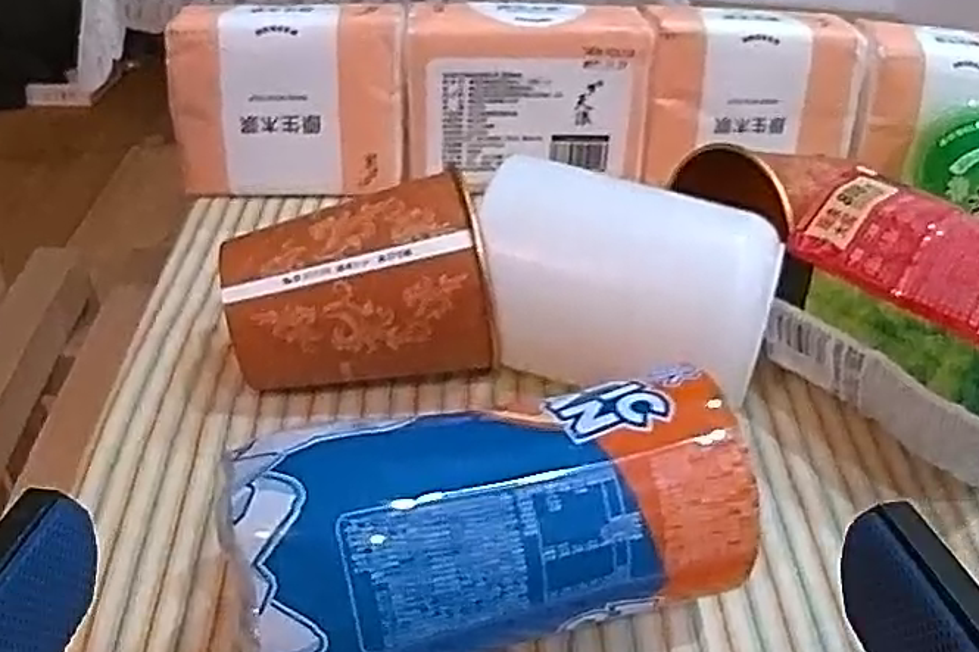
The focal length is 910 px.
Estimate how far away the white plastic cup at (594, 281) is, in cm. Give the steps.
Physical size ≈ 9.3 cm
Edges: (482, 253), (768, 325)
Size in pixels = √((768 - 482)² + (325 - 253)²) = 295 px
Depth = focal length · physical size / size in pixels = 910 · 9.3 / 295 = 28.7 cm
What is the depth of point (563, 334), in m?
0.288
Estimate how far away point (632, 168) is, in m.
0.441
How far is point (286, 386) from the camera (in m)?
0.318
